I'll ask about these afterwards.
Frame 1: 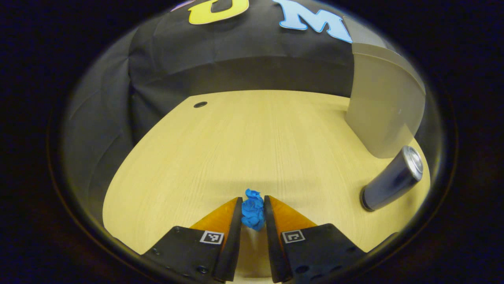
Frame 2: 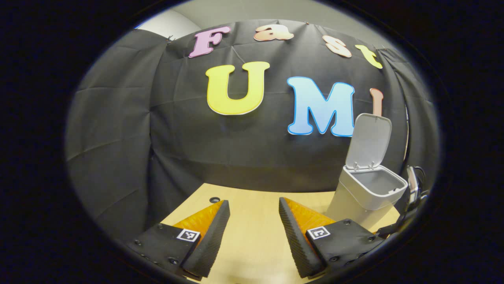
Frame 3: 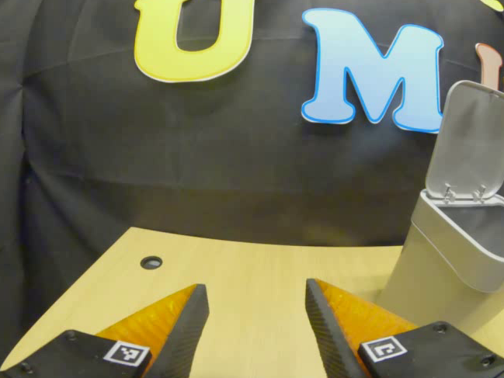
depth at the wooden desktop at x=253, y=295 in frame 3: 487 mm
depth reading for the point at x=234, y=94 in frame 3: 506 mm
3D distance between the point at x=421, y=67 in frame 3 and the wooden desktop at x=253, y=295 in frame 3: 690 mm
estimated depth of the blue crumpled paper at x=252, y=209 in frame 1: 112 mm
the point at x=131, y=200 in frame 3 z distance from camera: 647 mm
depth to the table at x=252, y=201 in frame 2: 583 mm
